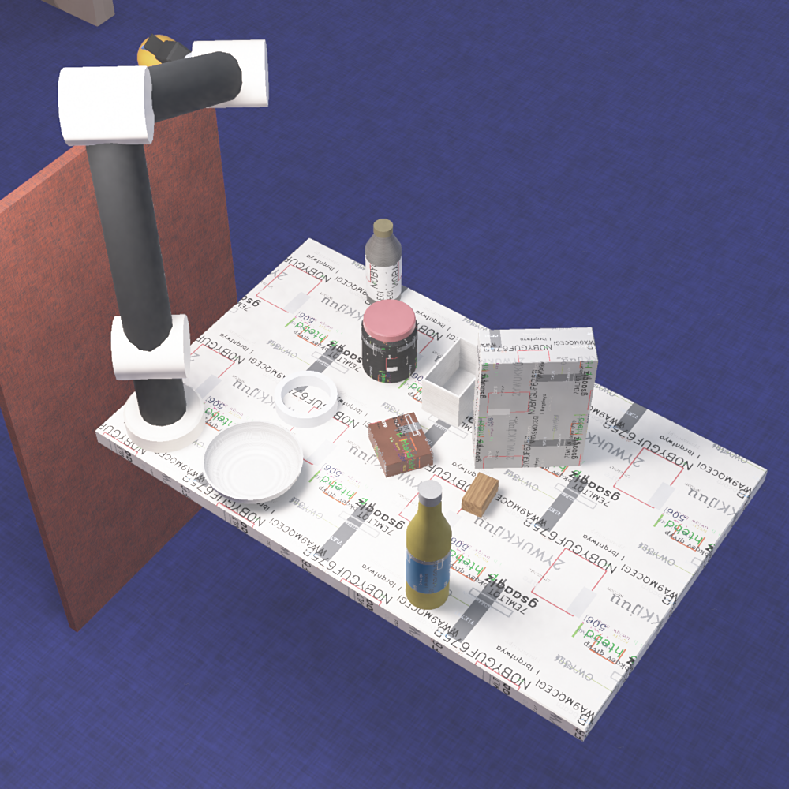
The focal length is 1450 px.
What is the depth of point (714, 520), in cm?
206.2
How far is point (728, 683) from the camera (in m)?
2.729
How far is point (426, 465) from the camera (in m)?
2.122
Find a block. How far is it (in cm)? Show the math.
Pixel: (480, 495)
Opposite edges: (469, 512), (491, 476)
Size in pixels = √((491 - 469)² + (512 - 476)²) = 42 px
True size ≈ 6.1 cm
Distance from the camera = focal length × true size / size in pixels = 1450 × 6.1 / 42 = 210.6 cm
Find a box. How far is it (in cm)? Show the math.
Pixel: (532, 397)
Opposite edges: (474, 398), (592, 398)
Size in pixels = 592 - 474 = 118 px
True size ≈ 16.4 cm
Distance from the camera = focal length × true size / size in pixels = 1450 × 16.4 / 118 = 201.5 cm
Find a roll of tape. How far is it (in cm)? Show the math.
Pixel: (302, 381)
Opposite edges: (274, 399), (337, 399)
Size in pixels = 337 - 274 = 63 px
True size ≈ 9.4 cm
Distance from the camera = focal length × true size / size in pixels = 1450 × 9.4 / 63 = 216.3 cm
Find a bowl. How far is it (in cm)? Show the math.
Pixel: (252, 461)
Opposite edges: (201, 462), (302, 462)
Size in pixels = 302 - 201 = 101 px
True size ≈ 14.6 cm
Distance from the camera = focal length × true size / size in pixels = 1450 × 14.6 / 101 = 209.6 cm
